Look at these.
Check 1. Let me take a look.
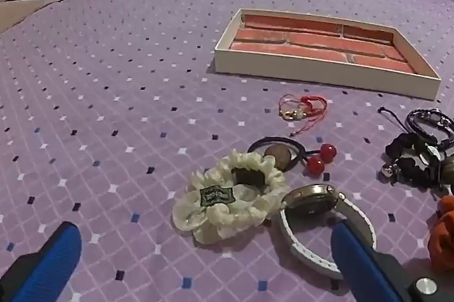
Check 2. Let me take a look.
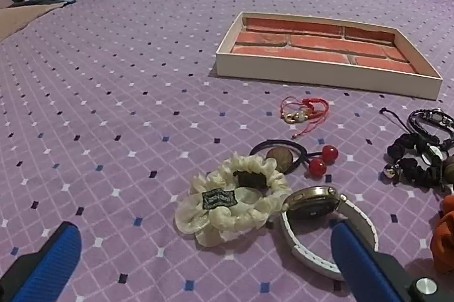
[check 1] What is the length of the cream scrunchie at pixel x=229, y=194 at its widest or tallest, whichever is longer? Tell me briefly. The length of the cream scrunchie at pixel x=229, y=194 is about 90 millimetres.
